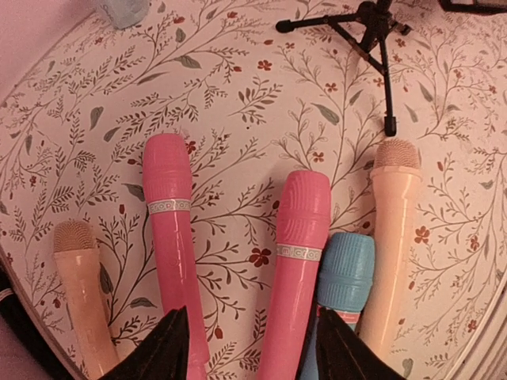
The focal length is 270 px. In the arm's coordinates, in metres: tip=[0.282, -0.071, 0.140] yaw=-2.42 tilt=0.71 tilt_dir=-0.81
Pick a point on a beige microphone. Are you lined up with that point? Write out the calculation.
Beige microphone: pixel (76, 251)
Spot straight below the gripper: (257, 286)
Error right in the picture ≈ -0.157 m
Error up in the picture ≈ 0.022 m
Picture right, in the arm's axes = (cos(yaw), sin(yaw)) = (cos(-2.42), sin(-2.42)) = (-0.751, -0.661)
Picture up, in the arm's axes = (-sin(yaw), cos(yaw)) = (0.661, -0.751)
Move = error right · picture right + error up · picture up = -0.157 · (-0.751, -0.661) + 0.022 · (0.661, -0.751) = (0.132, 0.087) m
Target = tip + move = (0.282, -0.071) + (0.132, 0.087) = (0.414, 0.016) m
Length of the move = √(0.132² + 0.087²) = 0.158 m
Lined up (within 0.02 m)? 0.158 ≥ 0.02, so no
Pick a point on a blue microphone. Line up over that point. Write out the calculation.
Blue microphone: pixel (345, 275)
Spot straight below the gripper: (257, 286)
Error right in the picture ≈ 0.068 m
Error up in the picture ≈ 0.009 m
Picture right, in the arm's axes = (cos(yaw), sin(yaw)) = (cos(-2.42), sin(-2.42)) = (-0.751, -0.661)
Picture up, in the arm's axes = (-sin(yaw), cos(yaw)) = (0.661, -0.751)
Move = error right · picture right + error up · picture up = 0.068 · (-0.751, -0.661) + 0.009 · (0.661, -0.751) = (-0.045, -0.052) m
Target = tip + move = (0.282, -0.071) + (-0.045, -0.052) = (0.237, -0.123) m
Length of the move = √((-0.045)² + (-0.052)²) = 0.069 m
Already lined up (within 0.02 m)? 0.069 ≥ 0.02, so no
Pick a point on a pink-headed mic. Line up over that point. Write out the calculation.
Pink-headed mic: pixel (166, 164)
Spot straight below the gripper: (257, 286)
Error right in the picture ≈ -0.074 m
Error up in the picture ≈ 0.100 m
Picture right, in the arm's axes = (cos(yaw), sin(yaw)) = (cos(-2.42), sin(-2.42)) = (-0.751, -0.661)
Picture up, in the arm's axes = (-sin(yaw), cos(yaw)) = (0.661, -0.751)
Move = error right · picture right + error up · picture up = -0.074 · (-0.751, -0.661) + 0.100 · (0.661, -0.751) = (0.122, -0.026) m
Target = tip + move = (0.282, -0.071) + (0.122, -0.026) = (0.404, -0.097) m
Length of the move = √(0.122² + (-0.026)²) = 0.125 m
Already lined up (within 0.02 m)? 0.125 ≥ 0.02, so no
